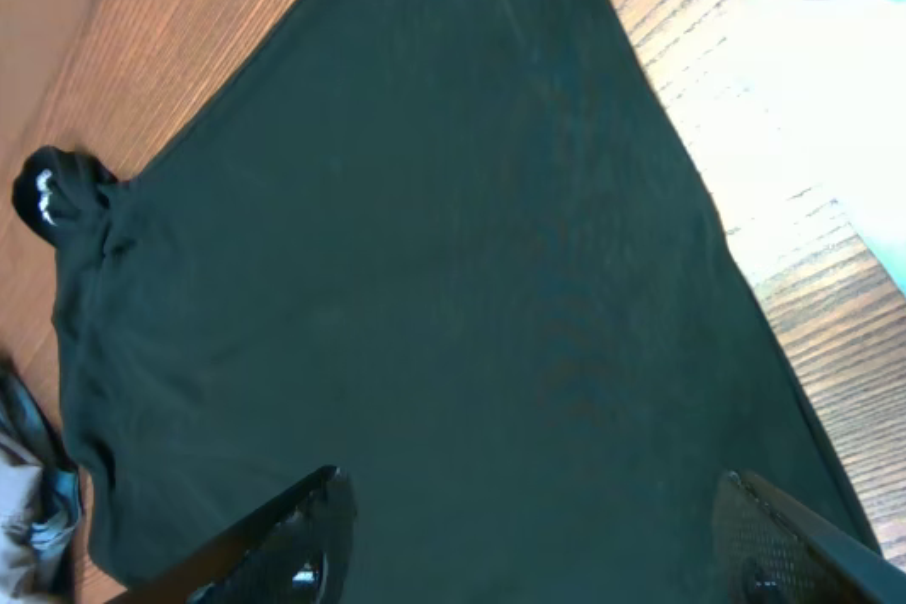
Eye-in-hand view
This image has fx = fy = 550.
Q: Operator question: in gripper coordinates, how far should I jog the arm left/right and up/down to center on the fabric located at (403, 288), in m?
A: 0.077 m to the left / 0.060 m down
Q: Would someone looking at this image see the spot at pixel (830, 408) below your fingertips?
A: no
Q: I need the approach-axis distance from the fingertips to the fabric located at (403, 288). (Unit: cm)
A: 22.5 cm
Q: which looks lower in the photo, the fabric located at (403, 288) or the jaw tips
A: the jaw tips
